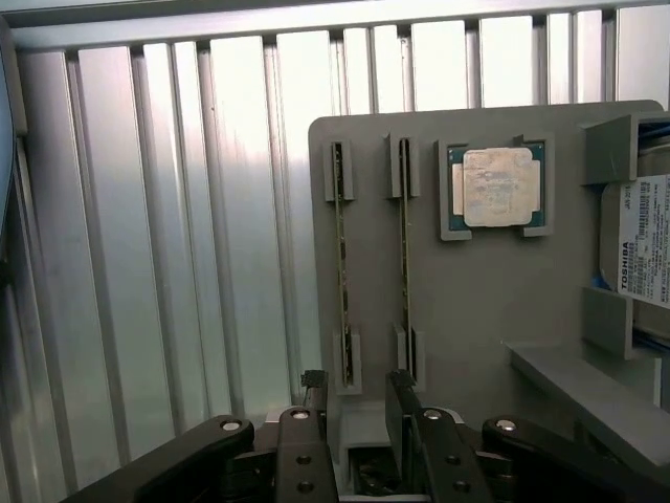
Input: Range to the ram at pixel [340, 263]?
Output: Roughly 24.0 cm from the viewpoint.
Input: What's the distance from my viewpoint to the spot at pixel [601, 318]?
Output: It's roughly 23.4 cm from the lens.
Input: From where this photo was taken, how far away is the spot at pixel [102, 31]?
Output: Looks like 24.5 cm.
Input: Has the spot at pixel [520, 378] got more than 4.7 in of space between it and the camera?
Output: Yes.
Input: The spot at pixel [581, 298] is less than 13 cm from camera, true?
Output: No.
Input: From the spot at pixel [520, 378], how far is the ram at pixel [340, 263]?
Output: About 13.5 cm apart.
